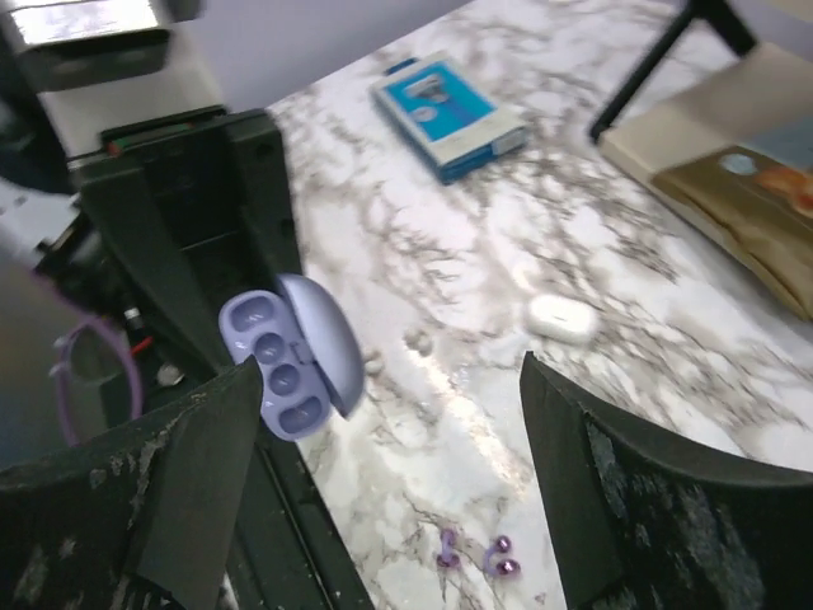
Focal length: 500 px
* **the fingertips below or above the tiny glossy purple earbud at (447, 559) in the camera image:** above
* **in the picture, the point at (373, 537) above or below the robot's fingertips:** below
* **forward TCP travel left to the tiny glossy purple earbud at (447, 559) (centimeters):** 1.5
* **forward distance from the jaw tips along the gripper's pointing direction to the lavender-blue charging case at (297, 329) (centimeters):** 4.5
